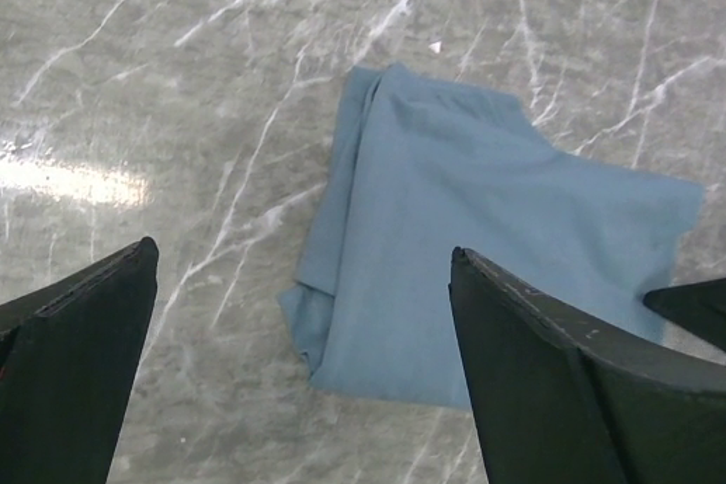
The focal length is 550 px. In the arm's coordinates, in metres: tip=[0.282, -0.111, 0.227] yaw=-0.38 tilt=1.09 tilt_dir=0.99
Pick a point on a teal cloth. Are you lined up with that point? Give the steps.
Teal cloth: at (443, 167)
Spot straight below the gripper: (196, 271)
Offset right in the image ≈ 0.168 m
Offset up in the image ≈ 0.078 m
Image right, in the arm's axes = (cos(yaw), sin(yaw)) = (cos(-0.38), sin(-0.38)) = (0.929, -0.371)
Image up, in the arm's axes = (-sin(yaw), cos(yaw)) = (0.371, 0.929)
Move = offset right · image right + offset up · image up = 0.168 · (0.929, -0.371) + 0.078 · (0.371, 0.929) = (0.185, 0.010) m
Target = tip + move = (0.282, -0.111) + (0.185, 0.010) = (0.467, -0.101) m
Distance to move = √(0.185² + 0.010²) = 0.185 m
Lined up (within 0.02 m)? 0.185 ≥ 0.02, so no
